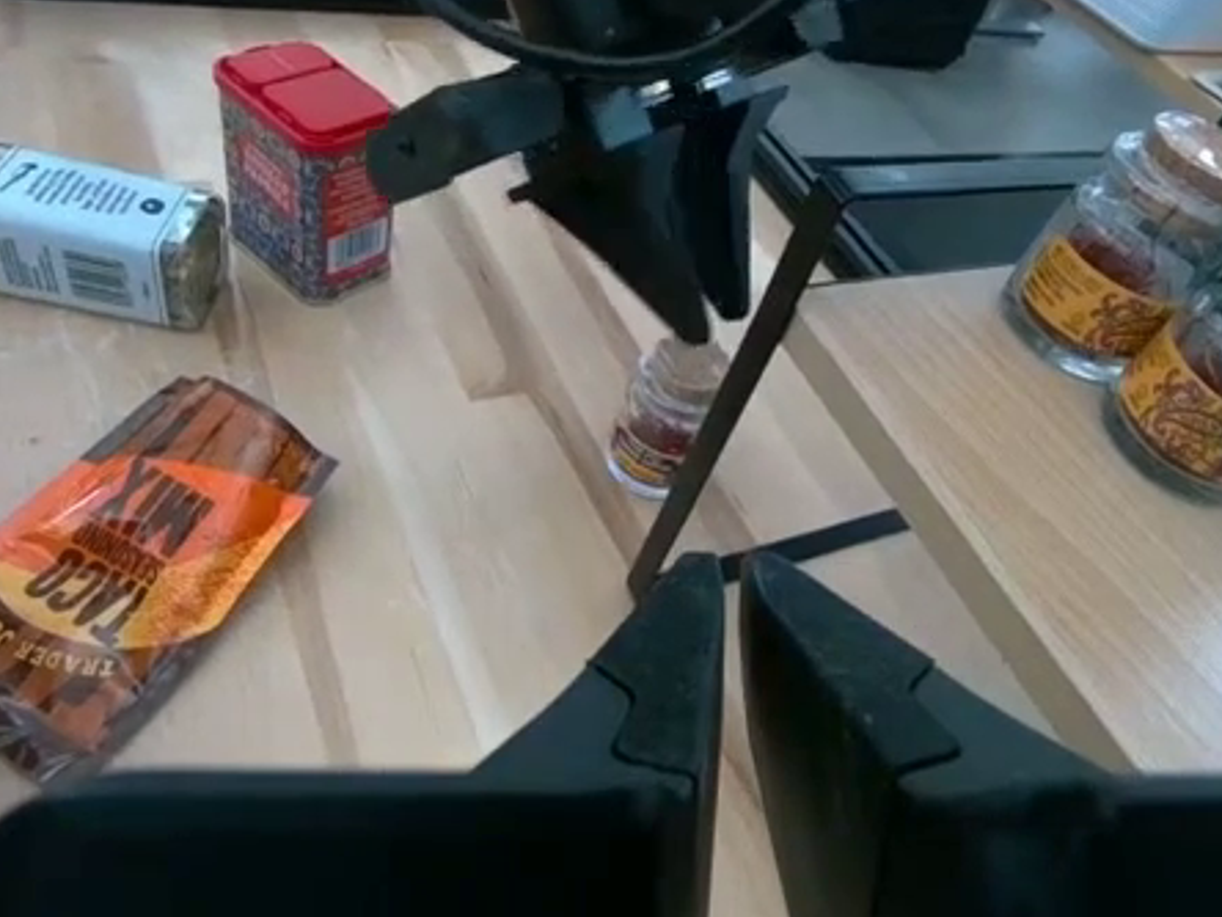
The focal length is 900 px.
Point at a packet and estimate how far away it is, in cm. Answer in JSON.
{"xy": [42, 643], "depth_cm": 25.9}
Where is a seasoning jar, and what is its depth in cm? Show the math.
Pixel: (67, 232)
Edge pixels: (34, 298), (62, 157)
Size in pixels = √((62 − 34)² + (298 − 157)²) = 144 px
Real size ≈ 5.3 cm
Distance = focal length × real size ÷ size in pixels = 900 × 5.3 ÷ 144 = 33.1 cm
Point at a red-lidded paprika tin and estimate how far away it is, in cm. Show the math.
Pixel: (301, 108)
Edge pixels: (297, 41), (325, 302)
Size in pixels = √((325 − 297)² + (302 − 41)²) = 262 px
Real size ≈ 10.2 cm
Distance = focal length × real size ÷ size in pixels = 900 × 10.2 ÷ 262 = 35.0 cm
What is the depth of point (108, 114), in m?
0.42
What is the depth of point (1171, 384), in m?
0.21
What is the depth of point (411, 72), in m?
0.52
